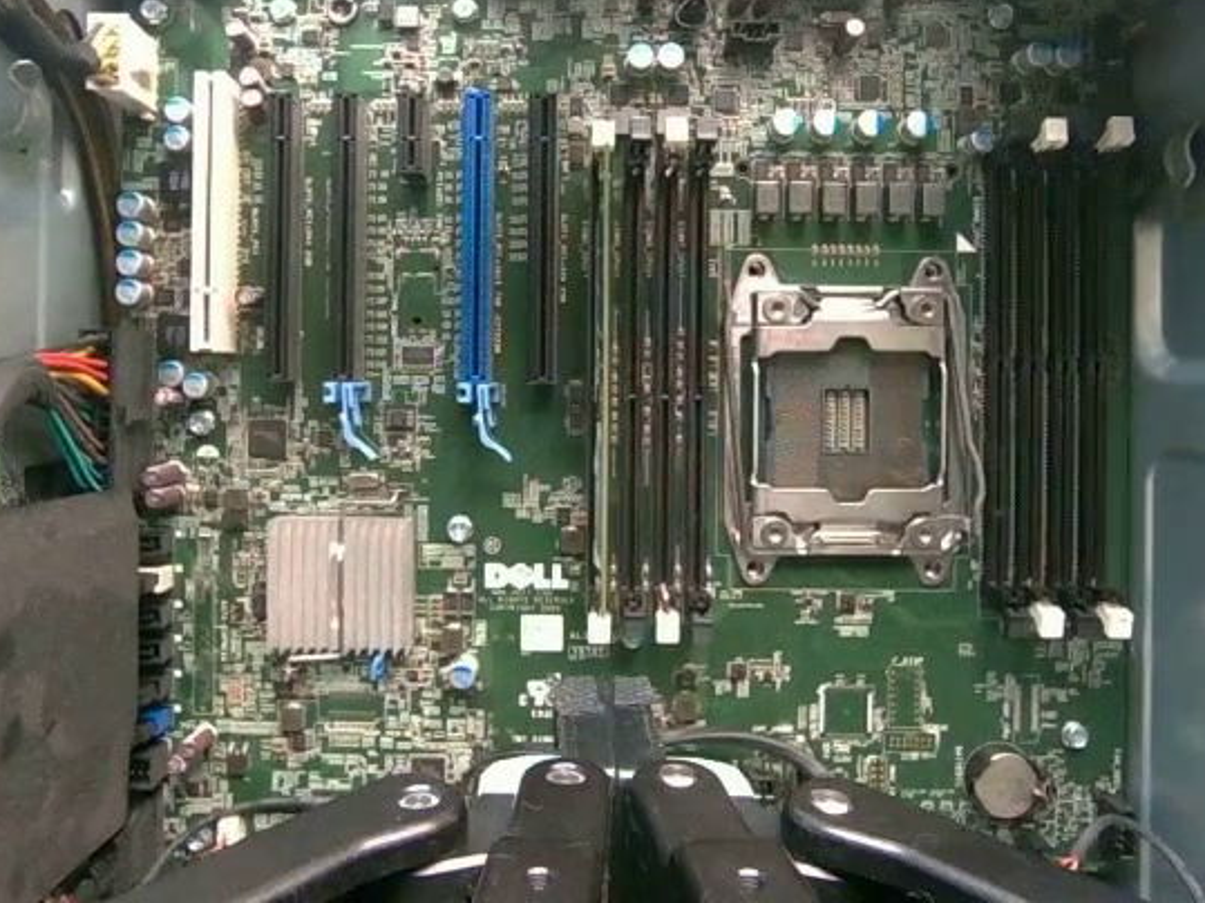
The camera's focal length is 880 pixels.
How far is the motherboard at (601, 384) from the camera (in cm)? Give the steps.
Actual size ~ 30.0 cm
Endpoints: (160, 386), (1119, 382)
Size in pixels = sqrt((1119 - 160)**2 + (386 - 382)**2) = 959 px
Distance from the camera = focal length * actual size / size in pixels = 880 * 30.0 / 959 = 27.5 cm
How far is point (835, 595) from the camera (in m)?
0.277
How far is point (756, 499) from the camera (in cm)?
27.2
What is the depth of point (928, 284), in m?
0.277
